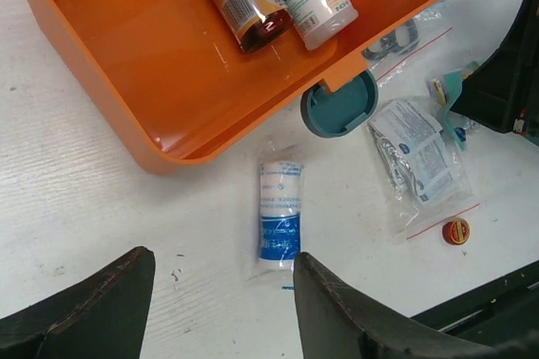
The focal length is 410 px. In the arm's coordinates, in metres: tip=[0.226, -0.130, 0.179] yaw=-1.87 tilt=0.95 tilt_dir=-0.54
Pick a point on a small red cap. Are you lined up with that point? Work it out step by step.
Small red cap: at (457, 227)
Going straight down, the gripper lands at: (160, 238)
Error right in the picture ≈ 0.276 m
Error up in the picture ≈ 0.008 m
Picture right, in the arm's axes = (cos(yaw), sin(yaw)) = (cos(-1.87), sin(-1.87)) = (-0.295, -0.956)
Picture up, in the arm's axes = (-sin(yaw), cos(yaw)) = (0.956, -0.295)
Move = error right × picture right + error up × picture up = 0.276 × (-0.295, -0.956) + 0.008 × (0.956, -0.295) = (-0.074, -0.266) m
Goal = tip + move = (0.226, -0.130) + (-0.074, -0.266) = (0.152, -0.396) m
Length of the move = √((-0.074)² + (-0.266)²) = 0.276 m
Lined up (within 0.02 m)? 0.276 ≥ 0.02, so no
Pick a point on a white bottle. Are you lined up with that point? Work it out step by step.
White bottle: at (322, 11)
Going straight down, the gripper lands at: (160, 238)
Error right in the picture ≈ 0.110 m
Error up in the picture ≈ 0.167 m
Picture right, in the arm's axes = (cos(yaw), sin(yaw)) = (cos(-1.87), sin(-1.87)) = (-0.295, -0.956)
Picture up, in the arm's axes = (-sin(yaw), cos(yaw)) = (0.956, -0.295)
Move = error right × picture right + error up × picture up = 0.110 × (-0.295, -0.956) + 0.167 × (0.956, -0.295) = (0.127, -0.154) m
Goal = tip + move = (0.226, -0.130) + (0.127, -0.154) = (0.353, -0.284) m
Length of the move = √(0.127² + (-0.154)²) = 0.200 m
Lined up (within 0.02 m)? 0.200 ≥ 0.02, so no
